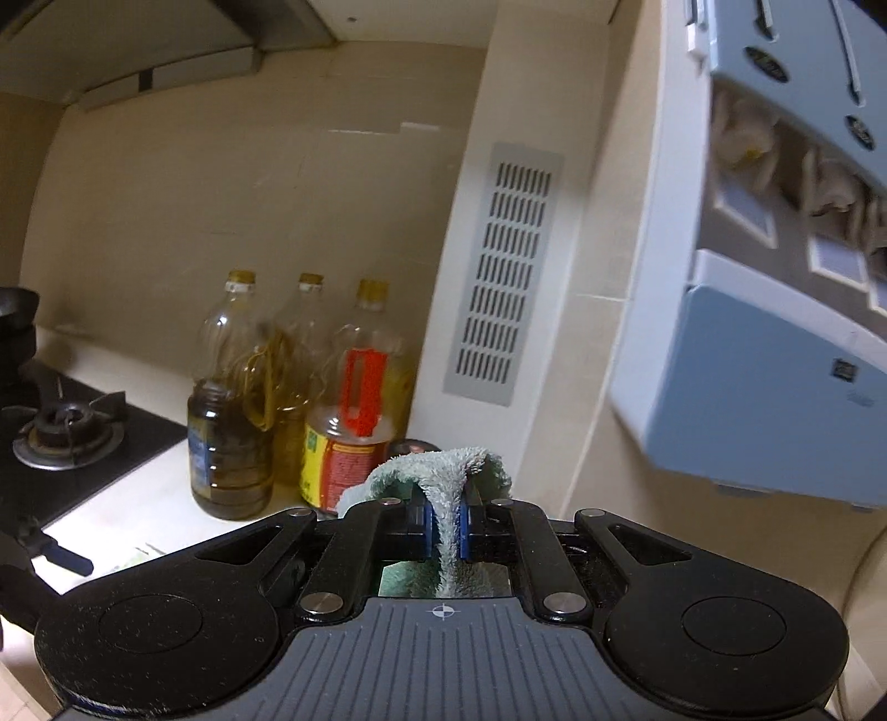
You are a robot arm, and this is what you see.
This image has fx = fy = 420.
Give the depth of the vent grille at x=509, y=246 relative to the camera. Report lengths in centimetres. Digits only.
44
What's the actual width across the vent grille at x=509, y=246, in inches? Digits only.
3
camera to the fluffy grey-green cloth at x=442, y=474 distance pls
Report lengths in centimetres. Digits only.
12
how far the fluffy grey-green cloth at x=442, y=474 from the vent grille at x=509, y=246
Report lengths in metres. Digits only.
0.37
